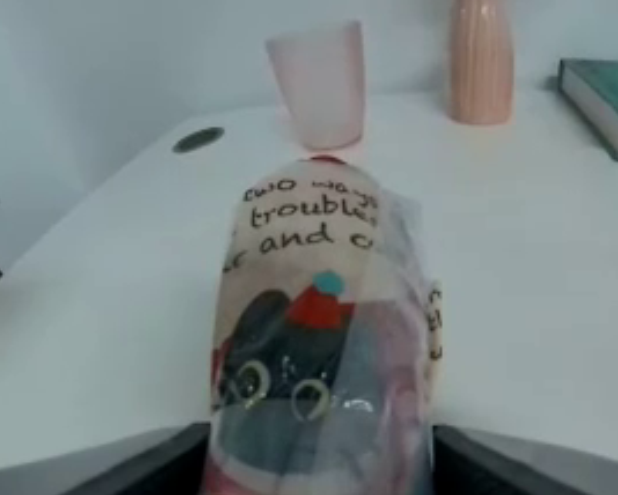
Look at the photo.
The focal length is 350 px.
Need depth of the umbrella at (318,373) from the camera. 77 millimetres
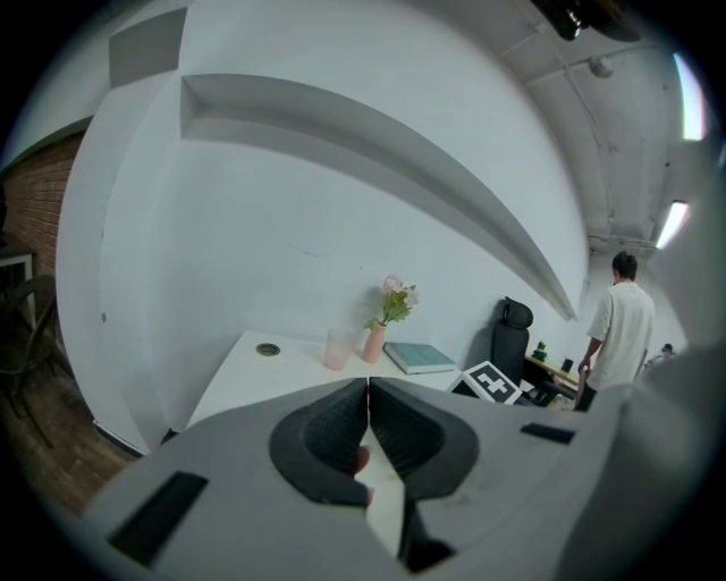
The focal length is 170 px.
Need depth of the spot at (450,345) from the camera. 813 millimetres
